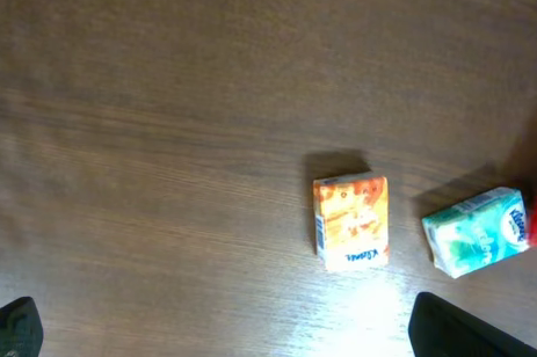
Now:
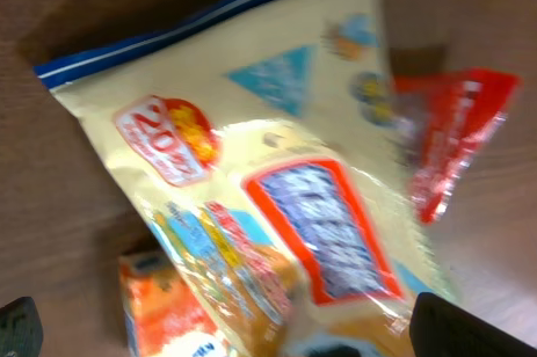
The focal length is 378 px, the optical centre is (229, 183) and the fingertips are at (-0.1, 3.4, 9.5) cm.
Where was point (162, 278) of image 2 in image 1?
[341, 188]
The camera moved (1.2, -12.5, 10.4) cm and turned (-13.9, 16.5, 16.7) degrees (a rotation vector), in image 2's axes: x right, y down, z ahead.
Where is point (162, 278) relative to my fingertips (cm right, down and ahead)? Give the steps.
Match in image 1: (341, 188)
Lens distortion: small
Corrected for the turn = (341, 188) rotated by (13.9, -16.5, -16.7) degrees = (215, 80)
Parallax in y = 80 - 278 = -198 px
Pixels from centre = 80 - 183 = -103 px
Depth = (focal length · move down - pixels from centre · move ahead) / parallax = (378 · (-12.5) - (-103) · 10.4) / (-198) = (-4725 - (-1071.2)) / (-198) = -3653.8 / (-198) = 18.5 cm
Right of the camera = (x - centre x) · depth / focal length = (162 - 229) · 18.5 / 378 = -3.3 cm
Down from the camera = (y - centre y) · depth / focal length = (278 - 183) · 18.5 / 378 = 4.6 cm
Offset = (right, down, depth) - fingertips = (-3.3, 4.6, 18.5) - (-0.1, 3.4, 9.5) = (-3.2, 1.2, 9.0) cm
Would closing now pinch that exact spot? no
